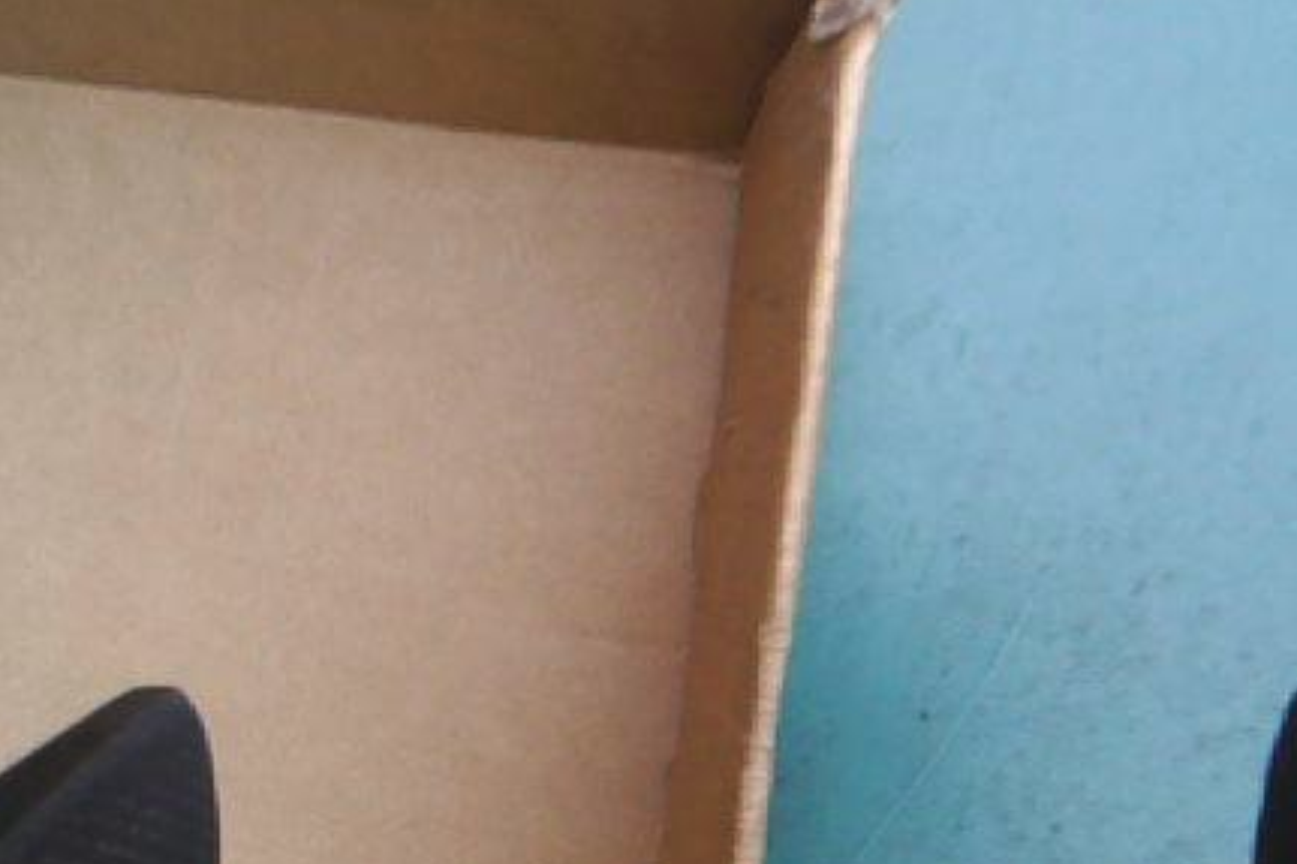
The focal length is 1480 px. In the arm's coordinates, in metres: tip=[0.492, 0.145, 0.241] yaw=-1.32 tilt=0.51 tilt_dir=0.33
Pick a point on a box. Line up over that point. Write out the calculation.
Box: at (302, 224)
Going straight down, the gripper lands at: (751, 701)
Offset right in the picture ~ -0.087 m
Offset up in the picture ~ 0.087 m
Picture right, in the arm's axes = (cos(yaw), sin(yaw)) = (cos(-1.32), sin(-1.32)) = (0.248, -0.969)
Picture up, in the arm's axes = (-sin(yaw), cos(yaw)) = (0.969, 0.248)
Move = offset right * picture right + offset up * picture up = -0.087 * (0.248, -0.969) + 0.087 * (0.969, 0.248) = (0.063, 0.106) m
Goal = tip + move = (0.492, 0.145) + (0.063, 0.106) = (0.555, 0.251) m
Length of the move = sqrt(0.063**2 + 0.106**2) = 0.123 m
Lined up already (within 0.02 m)? 0.123 >= 0.02, so no
